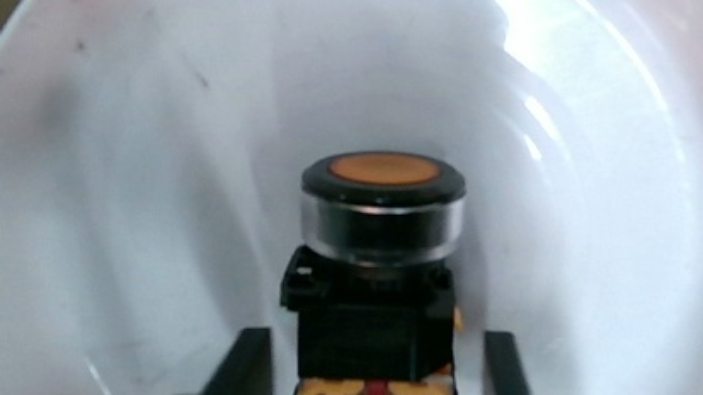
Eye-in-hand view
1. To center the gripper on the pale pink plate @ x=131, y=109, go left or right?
Left, that's it.
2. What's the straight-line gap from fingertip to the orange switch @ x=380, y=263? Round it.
I'd put it at 5 centimeters.
